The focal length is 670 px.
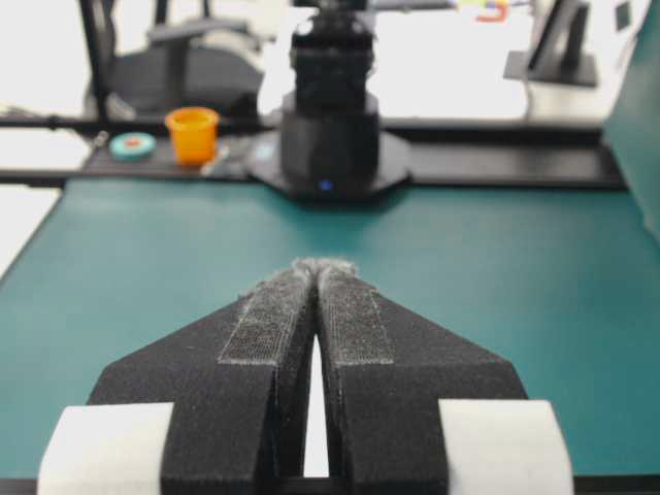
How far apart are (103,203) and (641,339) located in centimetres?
59.0

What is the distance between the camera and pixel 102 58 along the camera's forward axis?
98.5 cm

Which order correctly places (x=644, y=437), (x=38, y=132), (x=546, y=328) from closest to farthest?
(x=644, y=437)
(x=546, y=328)
(x=38, y=132)

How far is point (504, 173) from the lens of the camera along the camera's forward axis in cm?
87.8

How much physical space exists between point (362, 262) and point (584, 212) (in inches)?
11.68

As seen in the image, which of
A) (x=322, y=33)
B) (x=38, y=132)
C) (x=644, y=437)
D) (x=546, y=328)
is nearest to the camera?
(x=644, y=437)

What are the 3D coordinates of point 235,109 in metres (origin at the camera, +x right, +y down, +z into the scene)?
(-0.140, -0.229, 1.038)

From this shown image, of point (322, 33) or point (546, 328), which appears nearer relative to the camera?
point (546, 328)

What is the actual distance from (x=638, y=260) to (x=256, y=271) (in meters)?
0.403

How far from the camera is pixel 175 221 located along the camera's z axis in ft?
2.473

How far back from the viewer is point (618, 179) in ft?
2.851

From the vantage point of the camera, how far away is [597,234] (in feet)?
2.478

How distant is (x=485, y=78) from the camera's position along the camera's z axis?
120.5 centimetres

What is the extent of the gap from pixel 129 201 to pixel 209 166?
0.120 meters

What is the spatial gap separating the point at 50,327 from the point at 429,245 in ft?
1.266

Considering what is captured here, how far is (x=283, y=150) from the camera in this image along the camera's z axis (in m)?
0.814

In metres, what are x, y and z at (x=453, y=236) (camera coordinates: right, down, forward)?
(0.140, -0.023, 0.742)

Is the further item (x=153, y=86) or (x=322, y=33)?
(x=153, y=86)

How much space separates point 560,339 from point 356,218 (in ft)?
0.907

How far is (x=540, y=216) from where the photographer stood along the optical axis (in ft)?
2.585

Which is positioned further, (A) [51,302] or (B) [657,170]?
(B) [657,170]

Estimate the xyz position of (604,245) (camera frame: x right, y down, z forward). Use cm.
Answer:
(30.5, -1.3, 73.3)

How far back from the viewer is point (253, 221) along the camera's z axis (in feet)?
2.490
